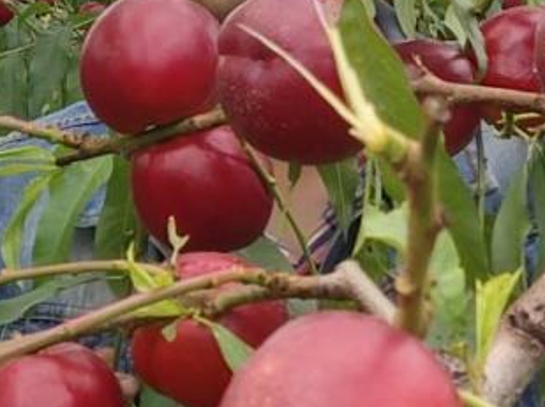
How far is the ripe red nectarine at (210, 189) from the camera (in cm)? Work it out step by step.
Edge pixels: (131, 193), (272, 193)
Physical size ≈ 6.9 cm
Size in the image = 272 − 131 = 141 px
Focal length ≈ 2080 px
Distance from the camera = focal length × physical size / size in the image = 2080 × 6.9 / 141 = 101.8 cm
